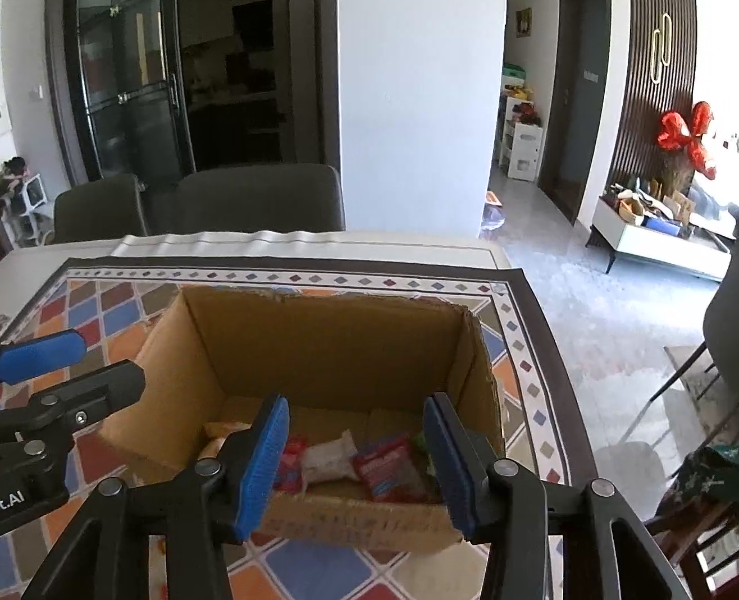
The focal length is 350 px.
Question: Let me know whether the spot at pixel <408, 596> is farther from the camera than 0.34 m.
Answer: no

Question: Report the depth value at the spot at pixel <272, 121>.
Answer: 285.8 cm

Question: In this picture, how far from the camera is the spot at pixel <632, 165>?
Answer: 174.4 cm

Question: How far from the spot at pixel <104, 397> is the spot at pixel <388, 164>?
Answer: 131.7 cm

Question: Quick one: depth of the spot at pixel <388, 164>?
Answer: 127.6 cm

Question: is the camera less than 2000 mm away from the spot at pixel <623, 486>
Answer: yes

